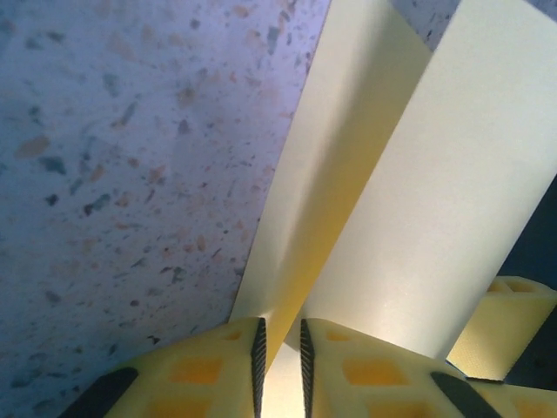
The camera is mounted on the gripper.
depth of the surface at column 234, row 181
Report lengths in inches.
2.6
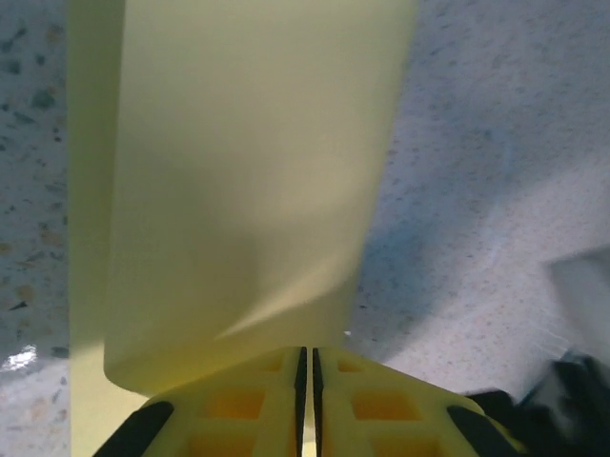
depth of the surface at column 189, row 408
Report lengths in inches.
2.4
